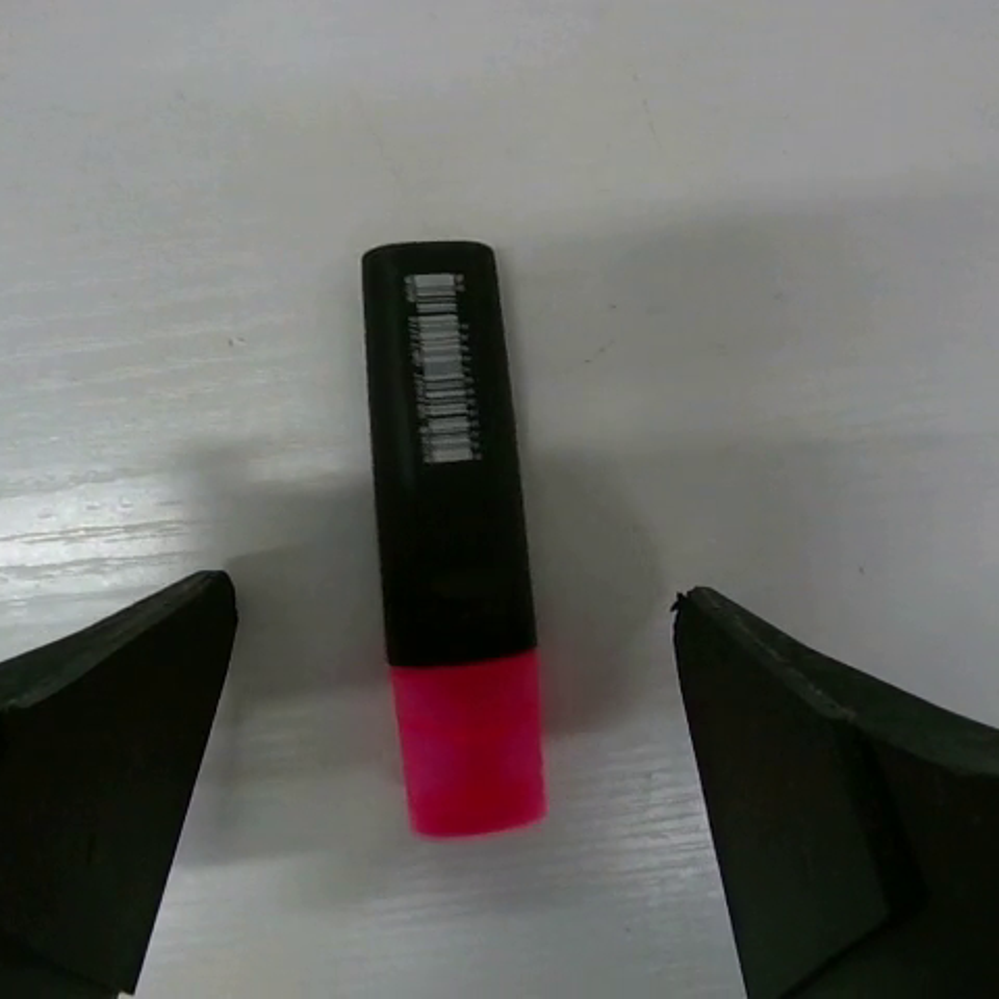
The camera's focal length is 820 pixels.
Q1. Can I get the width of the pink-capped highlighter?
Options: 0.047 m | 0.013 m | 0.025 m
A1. 0.025 m

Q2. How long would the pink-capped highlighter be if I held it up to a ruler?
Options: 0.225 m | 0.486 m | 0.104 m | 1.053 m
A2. 0.104 m

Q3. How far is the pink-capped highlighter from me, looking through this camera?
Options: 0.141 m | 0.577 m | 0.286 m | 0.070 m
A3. 0.141 m

